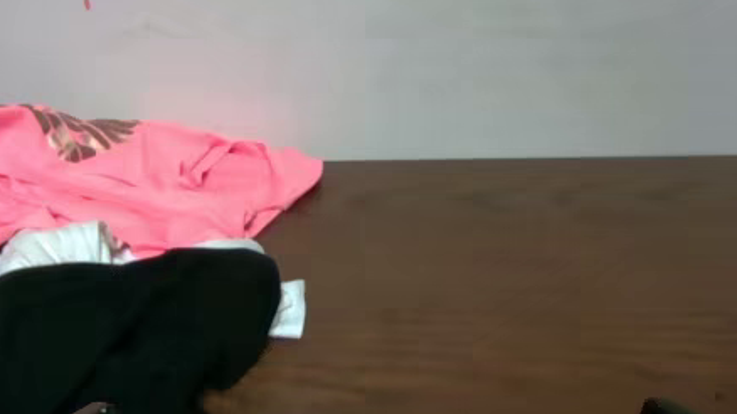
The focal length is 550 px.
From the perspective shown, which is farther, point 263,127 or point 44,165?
point 263,127

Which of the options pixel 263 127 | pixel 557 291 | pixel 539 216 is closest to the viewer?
pixel 557 291

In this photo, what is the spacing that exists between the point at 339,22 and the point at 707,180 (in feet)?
1.442

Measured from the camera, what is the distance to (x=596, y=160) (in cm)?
64.9

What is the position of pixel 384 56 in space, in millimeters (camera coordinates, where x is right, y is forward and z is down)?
(17, 580, -157)

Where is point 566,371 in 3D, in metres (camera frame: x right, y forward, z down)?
(0.126, 0.342, 0.105)

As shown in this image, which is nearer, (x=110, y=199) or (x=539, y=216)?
(x=110, y=199)

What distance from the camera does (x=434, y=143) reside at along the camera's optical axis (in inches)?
24.82

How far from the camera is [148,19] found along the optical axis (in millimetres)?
540

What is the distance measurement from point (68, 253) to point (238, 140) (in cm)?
27.1

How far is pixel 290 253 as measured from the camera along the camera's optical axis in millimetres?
457

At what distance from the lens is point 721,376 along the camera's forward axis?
0.341 meters

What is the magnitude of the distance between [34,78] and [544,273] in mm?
525

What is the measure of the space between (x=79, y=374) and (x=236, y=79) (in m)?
0.374

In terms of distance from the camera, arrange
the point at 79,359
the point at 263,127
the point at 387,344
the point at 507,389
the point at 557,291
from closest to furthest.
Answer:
1. the point at 79,359
2. the point at 507,389
3. the point at 387,344
4. the point at 557,291
5. the point at 263,127

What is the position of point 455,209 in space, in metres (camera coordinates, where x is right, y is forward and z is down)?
(0.084, 0.532, 0.003)

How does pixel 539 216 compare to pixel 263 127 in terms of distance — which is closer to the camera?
pixel 539 216

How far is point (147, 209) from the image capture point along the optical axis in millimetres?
446

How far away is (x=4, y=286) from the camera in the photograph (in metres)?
0.304

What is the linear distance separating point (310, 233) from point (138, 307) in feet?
0.623

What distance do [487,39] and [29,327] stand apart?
48.8 centimetres

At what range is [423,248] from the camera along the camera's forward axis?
1.543 ft

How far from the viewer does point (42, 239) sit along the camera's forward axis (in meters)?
0.364
